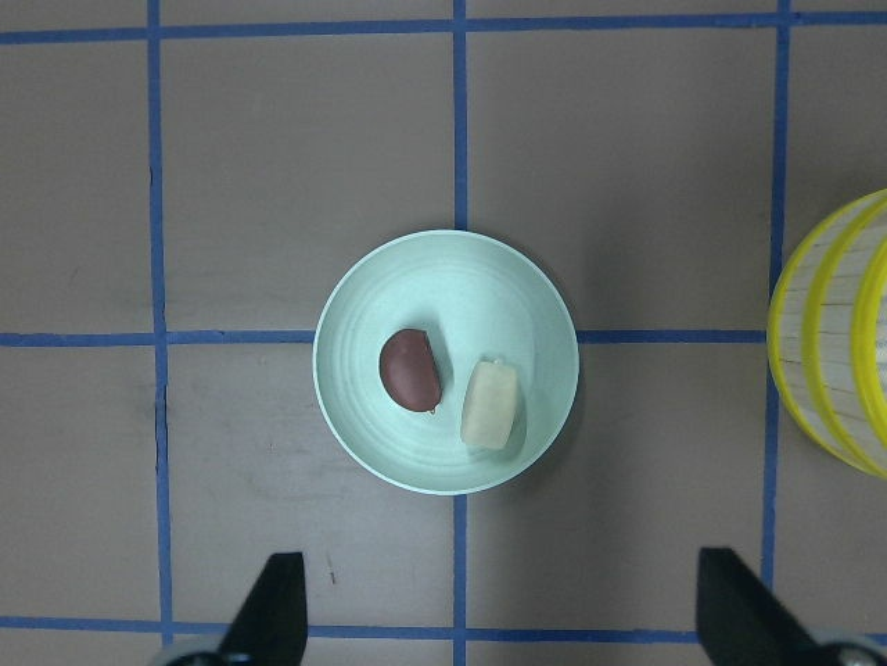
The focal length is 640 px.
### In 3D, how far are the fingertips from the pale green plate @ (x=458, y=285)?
It's 13.9in.

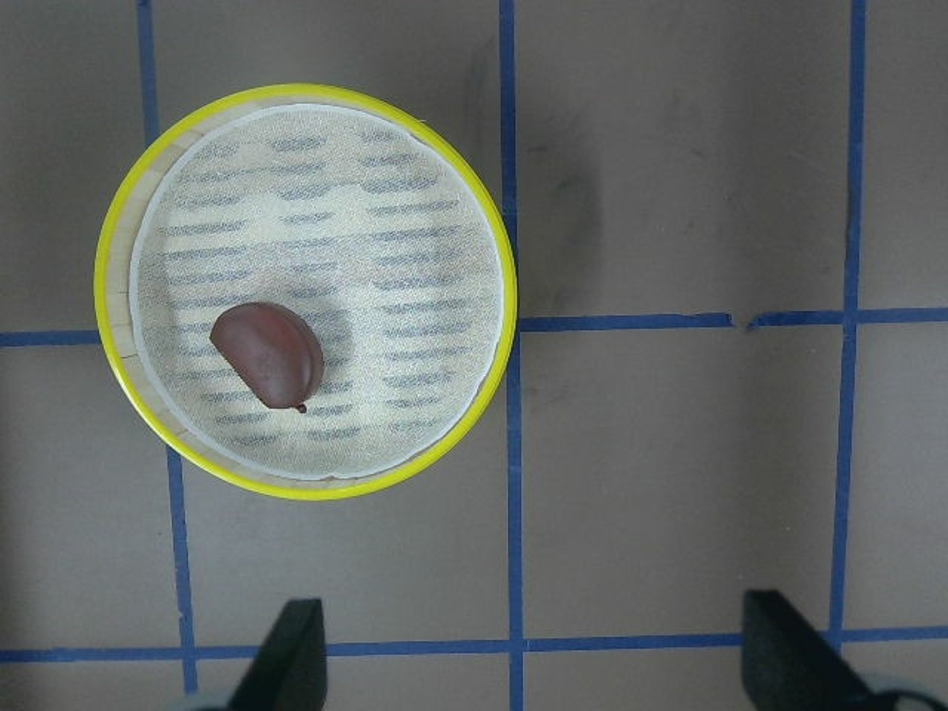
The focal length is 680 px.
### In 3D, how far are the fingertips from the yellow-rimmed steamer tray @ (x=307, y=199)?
It's 11.7in.

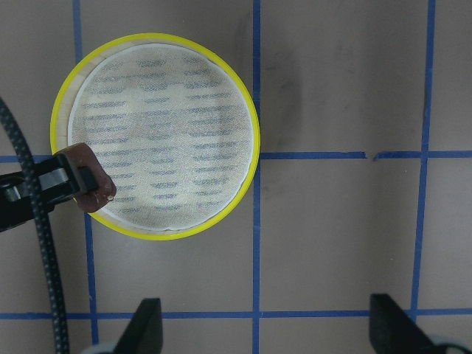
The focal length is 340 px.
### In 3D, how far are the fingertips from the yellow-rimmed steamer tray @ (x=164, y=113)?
It's 11.4in.

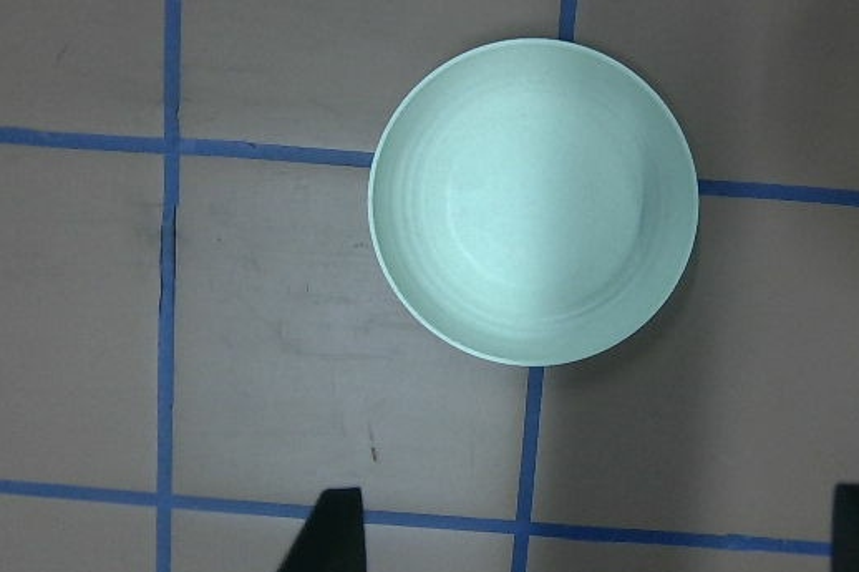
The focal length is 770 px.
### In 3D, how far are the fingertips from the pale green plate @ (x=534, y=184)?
It's 13.2in.

